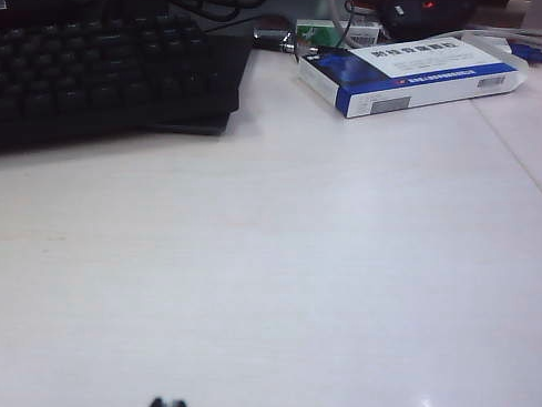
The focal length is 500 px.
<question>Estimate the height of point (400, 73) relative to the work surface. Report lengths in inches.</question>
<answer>approximately 1 inch</answer>
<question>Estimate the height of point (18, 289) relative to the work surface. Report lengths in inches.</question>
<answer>approximately 0 inches</answer>
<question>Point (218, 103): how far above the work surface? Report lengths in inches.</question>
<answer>approximately 1 inch</answer>
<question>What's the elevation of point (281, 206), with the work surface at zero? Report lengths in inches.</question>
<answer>approximately 0 inches</answer>
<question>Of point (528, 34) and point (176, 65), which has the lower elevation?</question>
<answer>point (528, 34)</answer>
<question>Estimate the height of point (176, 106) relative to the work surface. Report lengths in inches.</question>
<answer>approximately 1 inch</answer>
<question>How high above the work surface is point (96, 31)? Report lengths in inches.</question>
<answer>approximately 2 inches</answer>
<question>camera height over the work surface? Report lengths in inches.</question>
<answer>approximately 8 inches</answer>
